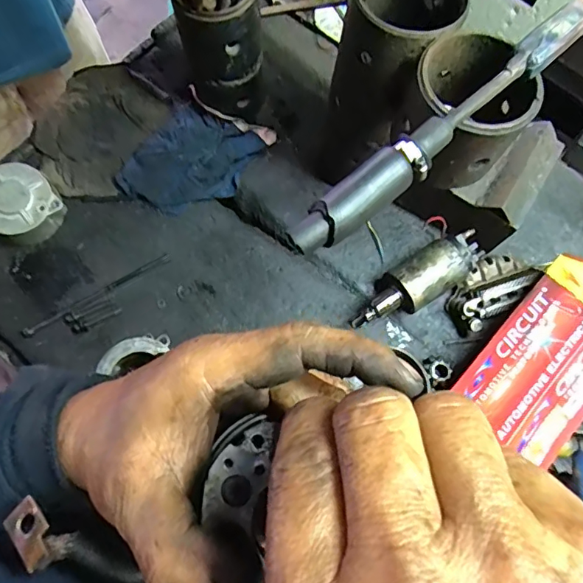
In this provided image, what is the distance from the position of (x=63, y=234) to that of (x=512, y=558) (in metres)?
0.553

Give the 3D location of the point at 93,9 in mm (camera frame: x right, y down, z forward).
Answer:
(-861, -1228, 2114)

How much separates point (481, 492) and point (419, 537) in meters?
0.019

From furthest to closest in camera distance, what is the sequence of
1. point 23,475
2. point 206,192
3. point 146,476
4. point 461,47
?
point 206,192, point 461,47, point 23,475, point 146,476

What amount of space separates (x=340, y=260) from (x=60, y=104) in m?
0.381

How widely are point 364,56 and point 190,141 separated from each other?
245mm

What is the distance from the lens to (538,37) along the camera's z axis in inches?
13.02

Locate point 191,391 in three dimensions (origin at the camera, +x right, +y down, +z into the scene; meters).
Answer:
(-0.038, 0.038, 0.188)

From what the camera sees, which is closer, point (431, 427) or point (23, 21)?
point (431, 427)

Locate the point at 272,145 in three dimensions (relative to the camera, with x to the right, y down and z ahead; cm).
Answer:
(-2.3, -17.1, 57.6)

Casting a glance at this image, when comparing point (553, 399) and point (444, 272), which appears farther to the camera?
point (444, 272)

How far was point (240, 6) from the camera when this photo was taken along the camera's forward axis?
42.2 cm

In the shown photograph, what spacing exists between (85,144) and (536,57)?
465 millimetres

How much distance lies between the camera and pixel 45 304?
0.530 meters

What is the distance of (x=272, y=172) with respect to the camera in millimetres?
590

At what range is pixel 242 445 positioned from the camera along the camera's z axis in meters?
0.177

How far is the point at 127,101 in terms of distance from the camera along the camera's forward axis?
577mm

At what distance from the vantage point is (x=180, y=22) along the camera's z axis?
0.450 meters

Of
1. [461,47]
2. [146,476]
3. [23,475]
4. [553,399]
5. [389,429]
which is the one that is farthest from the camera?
[553,399]

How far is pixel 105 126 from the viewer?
1.856ft

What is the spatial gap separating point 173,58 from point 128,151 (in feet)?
0.448

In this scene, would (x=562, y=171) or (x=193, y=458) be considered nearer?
(x=193, y=458)

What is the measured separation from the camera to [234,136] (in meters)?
0.563
